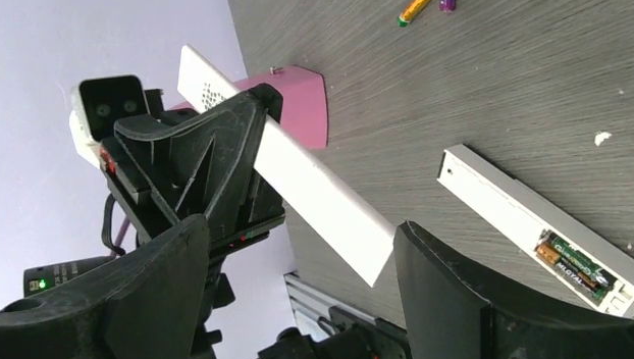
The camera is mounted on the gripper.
Query: Camera-to-spot at pixel (48, 119) range?
Result: ~71.1 centimeters
Query: how far away is the spot at pixel (588, 267) from the camera in this shot
Result: ~24.9 centimeters
Query: What is the Euclidean distance between the spot at pixel (401, 75) and the spot at pixel (588, 267)?
Result: ~21.5 centimeters
Query: Depth of the spot at pixel (401, 75) from the viewer?
Result: ~39.1 centimeters
Query: Depth to the spot at pixel (338, 144), please.
Result: ~52.7 centimeters
Query: Estimate the distance from the camera to the spot at pixel (490, 232).
Result: ~34.1 centimeters
Query: Which is further into the scene, the spot at pixel (61, 209) or the spot at pixel (223, 250)?
Result: the spot at pixel (61, 209)
